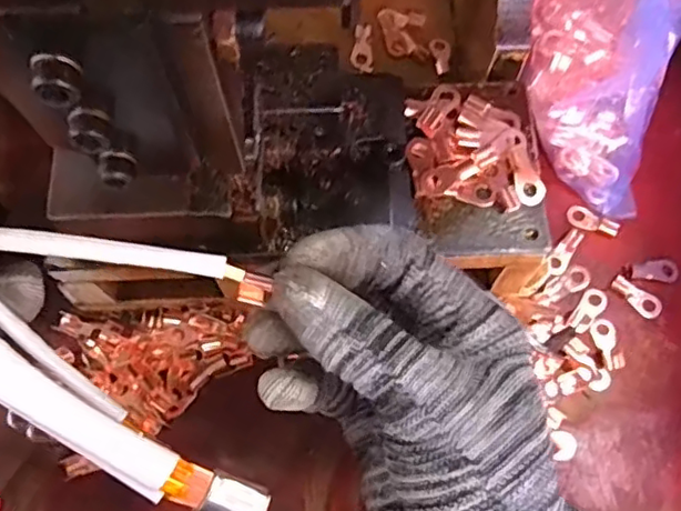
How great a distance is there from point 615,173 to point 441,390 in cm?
20.8

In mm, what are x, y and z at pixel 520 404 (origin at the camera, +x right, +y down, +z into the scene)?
(53, 44, 191)

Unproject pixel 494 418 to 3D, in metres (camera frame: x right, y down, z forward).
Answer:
(0.043, 0.046, 0.185)

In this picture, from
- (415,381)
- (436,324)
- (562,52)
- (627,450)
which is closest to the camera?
(415,381)

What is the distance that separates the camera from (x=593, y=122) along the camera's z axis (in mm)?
336

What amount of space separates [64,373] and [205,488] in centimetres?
6.0

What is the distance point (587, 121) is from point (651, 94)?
0.04 meters

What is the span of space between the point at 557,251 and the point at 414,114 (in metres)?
0.11

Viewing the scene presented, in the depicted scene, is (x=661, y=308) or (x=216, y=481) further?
(x=661, y=308)

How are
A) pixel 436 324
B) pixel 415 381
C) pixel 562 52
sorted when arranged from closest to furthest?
pixel 415 381 < pixel 436 324 < pixel 562 52

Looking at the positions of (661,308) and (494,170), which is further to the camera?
(661,308)

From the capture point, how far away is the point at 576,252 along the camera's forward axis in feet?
1.08

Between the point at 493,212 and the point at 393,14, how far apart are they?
0.495 ft

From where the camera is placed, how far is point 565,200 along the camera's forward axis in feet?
1.12

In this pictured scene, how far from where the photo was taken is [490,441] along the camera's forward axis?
0.592 feet

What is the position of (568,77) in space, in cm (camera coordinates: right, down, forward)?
(11.4, -8.9, 33.4)

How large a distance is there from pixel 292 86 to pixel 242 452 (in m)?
0.17

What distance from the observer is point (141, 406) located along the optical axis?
29.6 centimetres

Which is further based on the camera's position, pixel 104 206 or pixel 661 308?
pixel 661 308

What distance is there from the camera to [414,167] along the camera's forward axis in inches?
10.66

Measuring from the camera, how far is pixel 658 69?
0.33 meters

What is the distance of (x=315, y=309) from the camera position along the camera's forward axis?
0.18 m

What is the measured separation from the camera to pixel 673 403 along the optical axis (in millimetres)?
305
